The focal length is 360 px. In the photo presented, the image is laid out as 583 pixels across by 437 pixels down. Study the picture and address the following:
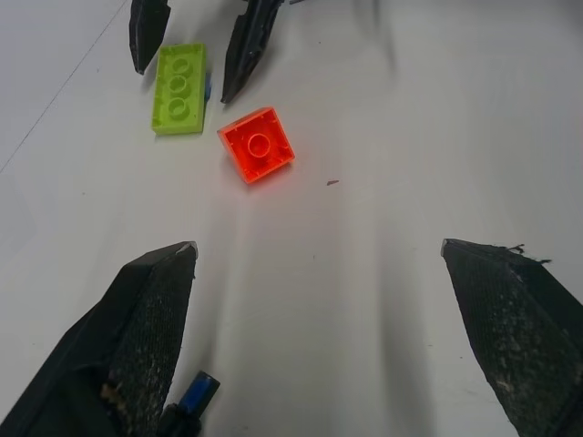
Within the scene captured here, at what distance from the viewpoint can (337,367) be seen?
0.510 ft

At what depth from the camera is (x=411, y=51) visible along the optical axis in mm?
243

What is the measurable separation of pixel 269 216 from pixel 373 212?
0.06 m

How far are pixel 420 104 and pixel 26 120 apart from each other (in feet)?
0.94

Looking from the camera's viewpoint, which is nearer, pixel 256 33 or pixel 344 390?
pixel 344 390

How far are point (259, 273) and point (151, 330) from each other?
11.2 cm

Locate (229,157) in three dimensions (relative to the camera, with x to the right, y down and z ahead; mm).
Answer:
(-39, -39, 221)

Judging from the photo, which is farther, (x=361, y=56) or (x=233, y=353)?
(x=361, y=56)

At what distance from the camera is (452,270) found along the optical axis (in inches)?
3.90

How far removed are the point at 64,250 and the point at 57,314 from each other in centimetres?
3.8

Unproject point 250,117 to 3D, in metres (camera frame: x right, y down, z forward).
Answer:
(-0.022, -0.055, 0.191)

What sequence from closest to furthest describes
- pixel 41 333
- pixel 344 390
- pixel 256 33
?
pixel 344 390 → pixel 41 333 → pixel 256 33

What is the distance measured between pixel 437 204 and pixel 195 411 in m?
0.15

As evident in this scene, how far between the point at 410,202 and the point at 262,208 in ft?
0.26

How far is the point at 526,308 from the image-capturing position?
68 millimetres

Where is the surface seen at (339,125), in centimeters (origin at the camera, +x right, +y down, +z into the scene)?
(2.9, -5.9, 22.1)

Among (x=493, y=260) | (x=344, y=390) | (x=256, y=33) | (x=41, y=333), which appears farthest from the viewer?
(x=256, y=33)

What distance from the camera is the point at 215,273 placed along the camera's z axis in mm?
185

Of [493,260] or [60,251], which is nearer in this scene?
[493,260]

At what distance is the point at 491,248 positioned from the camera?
89mm

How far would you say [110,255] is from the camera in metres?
0.20

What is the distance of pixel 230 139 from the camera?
0.629 ft

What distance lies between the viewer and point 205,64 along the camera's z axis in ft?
0.82
